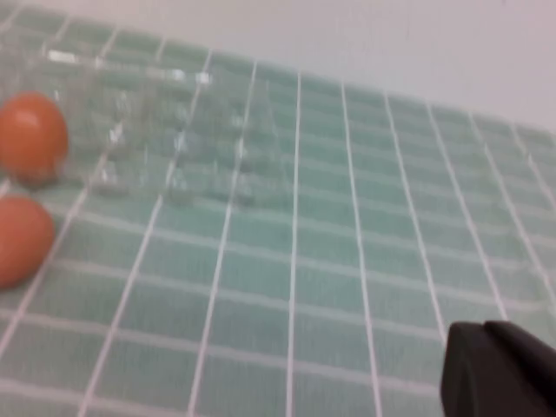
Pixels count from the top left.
The tray at <174, 131> is at a depth of 440 millimeters.
The distance from the camera to the surface at <376, 389> is 305 millimeters.
In this image, the depth of the surface at <554, 265> is roughly 441 millimeters.
From the lens, the surface at <110, 223> is about 344 millimeters away.
The distance between the camera and the surface at <50, 225> comes out to 295 millimeters.
